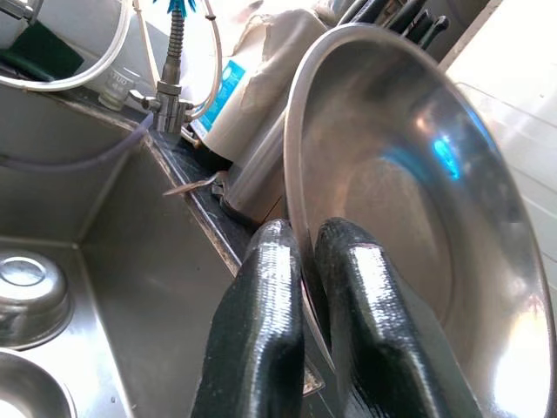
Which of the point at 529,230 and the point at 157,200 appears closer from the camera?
the point at 529,230

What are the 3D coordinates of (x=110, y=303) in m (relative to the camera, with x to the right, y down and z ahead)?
(-0.237, 0.132, 0.480)

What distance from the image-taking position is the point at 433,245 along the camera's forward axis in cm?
19.9

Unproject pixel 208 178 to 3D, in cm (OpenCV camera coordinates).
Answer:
(-10.0, -3.9, 47.6)

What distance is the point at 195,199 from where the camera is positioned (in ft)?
1.40

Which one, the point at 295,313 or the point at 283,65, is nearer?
the point at 295,313

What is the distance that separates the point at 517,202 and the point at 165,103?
33.6 cm

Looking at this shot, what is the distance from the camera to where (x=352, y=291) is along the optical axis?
66 millimetres

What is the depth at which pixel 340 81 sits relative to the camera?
159 millimetres

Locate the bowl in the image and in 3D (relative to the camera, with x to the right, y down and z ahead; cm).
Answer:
(409, 174), at (7.2, -1.9, 19.9)

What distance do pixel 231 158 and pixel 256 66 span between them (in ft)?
0.43

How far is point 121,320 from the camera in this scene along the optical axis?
0.46 m

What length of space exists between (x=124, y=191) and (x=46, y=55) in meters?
0.19

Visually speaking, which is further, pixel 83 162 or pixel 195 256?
pixel 83 162

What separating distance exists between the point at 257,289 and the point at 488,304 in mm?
189

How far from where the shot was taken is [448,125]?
20.5 cm

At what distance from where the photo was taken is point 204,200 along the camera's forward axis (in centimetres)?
43.5

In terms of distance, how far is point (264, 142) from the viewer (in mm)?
429
